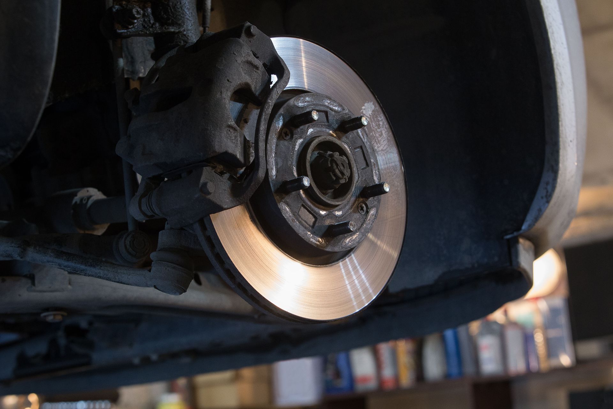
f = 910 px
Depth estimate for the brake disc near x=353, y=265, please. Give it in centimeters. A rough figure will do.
Roughly 89 cm.
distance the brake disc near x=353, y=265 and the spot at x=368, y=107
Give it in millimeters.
Estimated: 164 mm.
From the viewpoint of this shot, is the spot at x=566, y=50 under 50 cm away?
No
